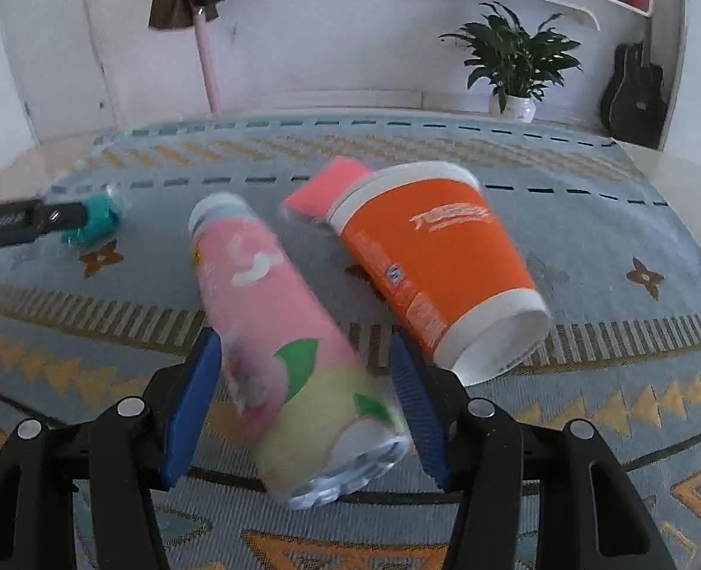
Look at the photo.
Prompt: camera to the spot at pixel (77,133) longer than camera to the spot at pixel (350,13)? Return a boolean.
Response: true

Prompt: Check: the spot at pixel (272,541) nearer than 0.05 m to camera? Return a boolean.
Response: false

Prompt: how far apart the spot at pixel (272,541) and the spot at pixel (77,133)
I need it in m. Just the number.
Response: 2.340

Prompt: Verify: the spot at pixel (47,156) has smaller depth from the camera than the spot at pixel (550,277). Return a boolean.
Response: false

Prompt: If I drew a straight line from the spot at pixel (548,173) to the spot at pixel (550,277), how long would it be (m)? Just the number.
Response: 0.148

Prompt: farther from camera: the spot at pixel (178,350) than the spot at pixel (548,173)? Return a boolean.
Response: false

